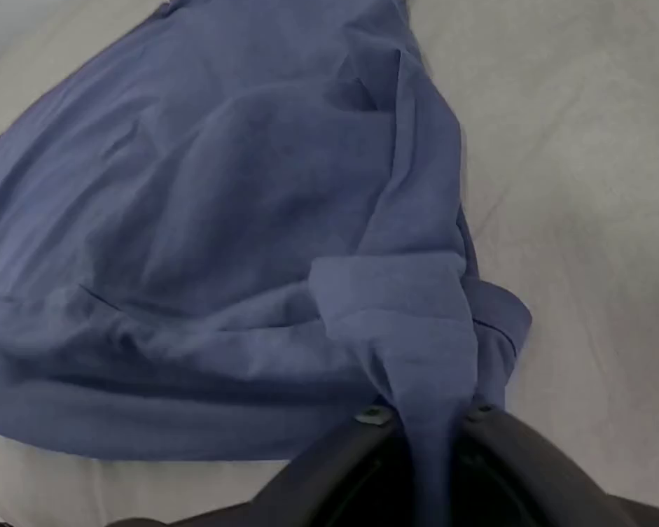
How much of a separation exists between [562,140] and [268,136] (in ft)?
0.445

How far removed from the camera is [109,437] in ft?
0.568

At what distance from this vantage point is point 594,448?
102 mm

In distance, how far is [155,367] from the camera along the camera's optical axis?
17.0cm

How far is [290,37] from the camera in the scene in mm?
226

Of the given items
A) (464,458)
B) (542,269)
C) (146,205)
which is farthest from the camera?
(146,205)

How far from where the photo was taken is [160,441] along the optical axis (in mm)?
164

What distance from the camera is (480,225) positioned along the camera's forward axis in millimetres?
146

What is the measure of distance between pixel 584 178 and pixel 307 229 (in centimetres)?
11.9

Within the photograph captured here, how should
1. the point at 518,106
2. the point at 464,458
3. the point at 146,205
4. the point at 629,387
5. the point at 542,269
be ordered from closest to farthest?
the point at 464,458 → the point at 629,387 → the point at 542,269 → the point at 518,106 → the point at 146,205

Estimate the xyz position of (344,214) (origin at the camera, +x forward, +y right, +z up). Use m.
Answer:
(0.168, 0.006, 0.021)

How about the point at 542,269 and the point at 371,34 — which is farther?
the point at 371,34

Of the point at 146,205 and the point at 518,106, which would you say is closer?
the point at 518,106

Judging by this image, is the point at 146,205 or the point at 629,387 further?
the point at 146,205

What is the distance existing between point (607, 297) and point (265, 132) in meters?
0.165

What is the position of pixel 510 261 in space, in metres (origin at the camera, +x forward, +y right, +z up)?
(0.136, 0.066, 0.000)

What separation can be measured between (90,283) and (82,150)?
0.140m

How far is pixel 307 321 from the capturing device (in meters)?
0.155

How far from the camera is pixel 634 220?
0.119 metres

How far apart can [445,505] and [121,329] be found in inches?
6.24

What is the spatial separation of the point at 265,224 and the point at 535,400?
131 millimetres

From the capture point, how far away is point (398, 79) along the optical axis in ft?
0.563

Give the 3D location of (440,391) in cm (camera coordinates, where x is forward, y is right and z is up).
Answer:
(9.9, 2.8, -3.4)
